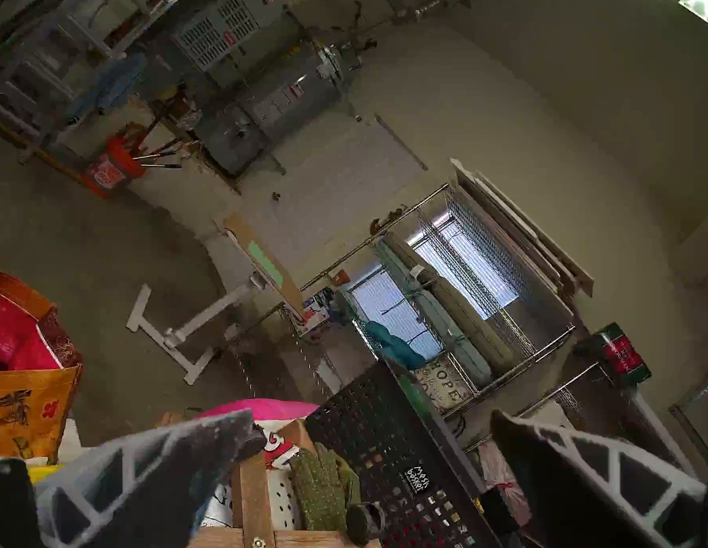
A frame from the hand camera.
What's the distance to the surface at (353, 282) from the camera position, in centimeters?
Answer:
282.4 centimeters
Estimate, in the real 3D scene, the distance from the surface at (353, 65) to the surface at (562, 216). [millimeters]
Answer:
2365 millimeters
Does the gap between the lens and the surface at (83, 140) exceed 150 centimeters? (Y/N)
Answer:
Y
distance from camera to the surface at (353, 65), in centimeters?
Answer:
365.6 centimeters
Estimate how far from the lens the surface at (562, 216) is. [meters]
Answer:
2.628 meters
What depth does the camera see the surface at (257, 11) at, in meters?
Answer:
2.638 meters
